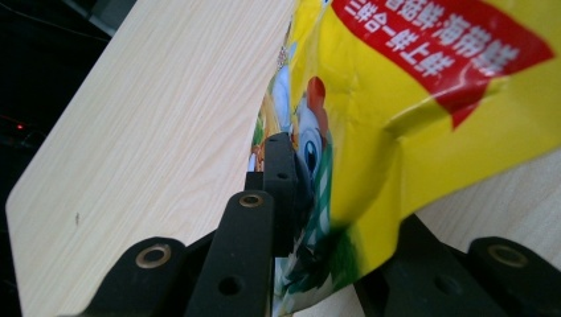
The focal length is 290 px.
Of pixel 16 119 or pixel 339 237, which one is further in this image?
pixel 16 119

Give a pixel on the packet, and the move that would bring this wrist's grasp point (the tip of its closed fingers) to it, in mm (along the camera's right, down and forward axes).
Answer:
[424,99], offset (14, -12, -63)

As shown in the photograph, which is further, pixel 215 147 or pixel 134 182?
pixel 134 182

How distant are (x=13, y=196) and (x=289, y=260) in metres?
0.526

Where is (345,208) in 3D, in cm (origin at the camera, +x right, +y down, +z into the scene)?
(1.4, 1.1, 6.2)

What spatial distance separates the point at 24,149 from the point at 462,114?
1810 mm

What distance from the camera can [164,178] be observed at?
257 mm

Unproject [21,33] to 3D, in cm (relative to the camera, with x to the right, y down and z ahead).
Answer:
(-127.3, -61.7, 140.6)

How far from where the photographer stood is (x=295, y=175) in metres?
0.084

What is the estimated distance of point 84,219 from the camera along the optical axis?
303 millimetres

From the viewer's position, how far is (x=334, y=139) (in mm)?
65

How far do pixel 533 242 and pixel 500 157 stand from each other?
4.48 inches

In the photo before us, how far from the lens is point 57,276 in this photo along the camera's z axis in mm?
292

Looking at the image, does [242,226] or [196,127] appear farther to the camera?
[196,127]

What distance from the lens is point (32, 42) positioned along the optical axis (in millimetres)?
1441

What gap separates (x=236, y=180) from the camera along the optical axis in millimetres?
213

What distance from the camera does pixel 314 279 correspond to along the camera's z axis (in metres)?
0.080

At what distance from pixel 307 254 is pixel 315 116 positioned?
0.121 feet
